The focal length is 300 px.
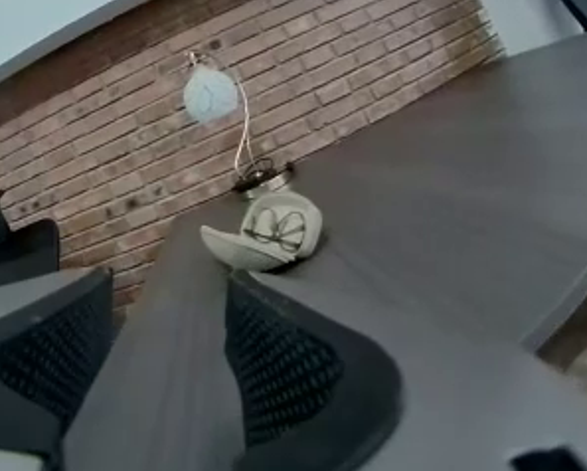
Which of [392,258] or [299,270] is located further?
[299,270]

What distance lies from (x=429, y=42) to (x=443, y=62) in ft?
0.285

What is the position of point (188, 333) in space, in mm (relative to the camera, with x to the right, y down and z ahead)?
(-104, 110, 322)

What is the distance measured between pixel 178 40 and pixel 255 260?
78.3cm

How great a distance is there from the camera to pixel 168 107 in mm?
798

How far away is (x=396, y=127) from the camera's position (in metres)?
0.813

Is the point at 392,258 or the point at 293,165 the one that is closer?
the point at 392,258

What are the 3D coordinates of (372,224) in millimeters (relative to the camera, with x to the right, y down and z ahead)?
(101, -12, 414)

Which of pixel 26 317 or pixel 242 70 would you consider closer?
pixel 26 317

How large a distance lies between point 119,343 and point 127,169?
67.5 cm

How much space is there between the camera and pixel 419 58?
0.968 metres

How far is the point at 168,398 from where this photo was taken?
0.793 feet

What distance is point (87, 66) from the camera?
0.682 meters

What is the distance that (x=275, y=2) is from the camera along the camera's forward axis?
2.580 feet

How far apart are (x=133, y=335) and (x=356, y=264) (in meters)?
0.265

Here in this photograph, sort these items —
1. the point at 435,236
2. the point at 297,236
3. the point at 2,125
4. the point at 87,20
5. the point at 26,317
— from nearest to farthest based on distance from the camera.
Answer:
the point at 26,317 < the point at 435,236 < the point at 297,236 < the point at 87,20 < the point at 2,125

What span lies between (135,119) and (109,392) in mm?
798

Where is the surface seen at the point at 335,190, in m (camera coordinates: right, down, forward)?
(0.077, -0.079, 0.578)

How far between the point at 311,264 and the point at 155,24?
864 millimetres

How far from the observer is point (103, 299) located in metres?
0.089

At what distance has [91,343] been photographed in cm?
8.2

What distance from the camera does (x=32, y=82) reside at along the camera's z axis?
638 mm

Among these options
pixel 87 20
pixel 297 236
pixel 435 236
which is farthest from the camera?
pixel 87 20
